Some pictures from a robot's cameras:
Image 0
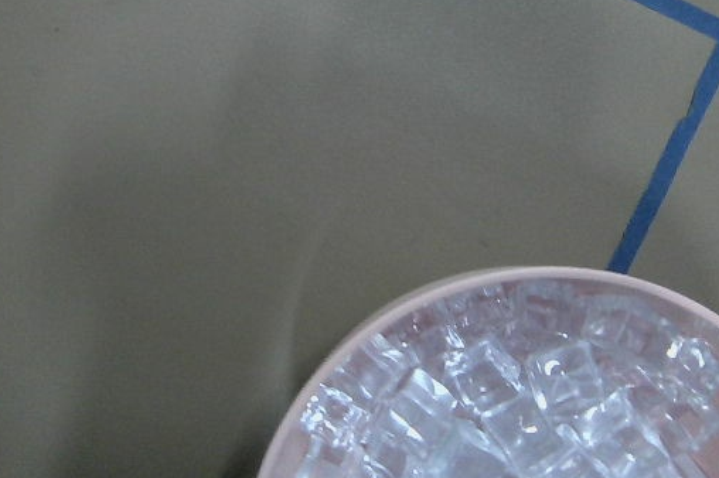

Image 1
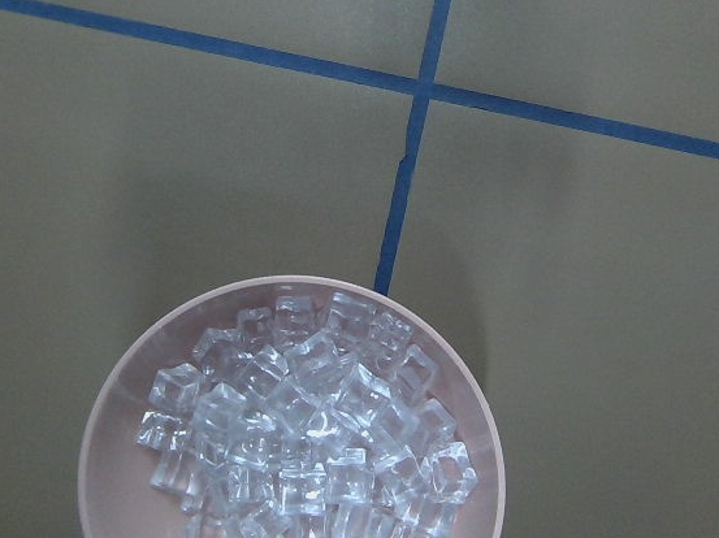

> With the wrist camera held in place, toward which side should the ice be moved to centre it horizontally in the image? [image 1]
right
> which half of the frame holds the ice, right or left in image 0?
right
